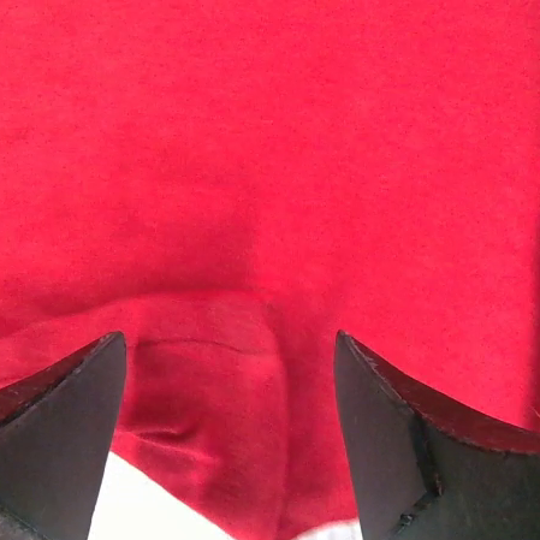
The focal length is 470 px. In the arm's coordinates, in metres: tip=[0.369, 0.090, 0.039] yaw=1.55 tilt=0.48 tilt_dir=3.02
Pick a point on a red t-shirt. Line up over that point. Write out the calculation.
Red t-shirt: pixel (225, 181)
Where the gripper would land: (226, 311)
Gap right in the image ≈ 0.000 m
Gap up in the image ≈ 0.047 m
Image right, in the arm's axes = (cos(yaw), sin(yaw)) = (cos(1.55), sin(1.55)) = (0.021, 1.000)
Image up, in the arm's axes = (-sin(yaw), cos(yaw)) = (-1.000, 0.021)
Move = gap right · image right + gap up · image up = 0.000 · (0.021, 1.000) + 0.047 · (-1.000, 0.021) = (-0.047, 0.001) m
Goal = tip + move = (0.369, 0.090) + (-0.047, 0.001) = (0.322, 0.091) m
Distance to move = √((-0.047)² + 0.001²) = 0.047 m
Lined up already (within 0.02 m)? 0.047 ≥ 0.02, so no
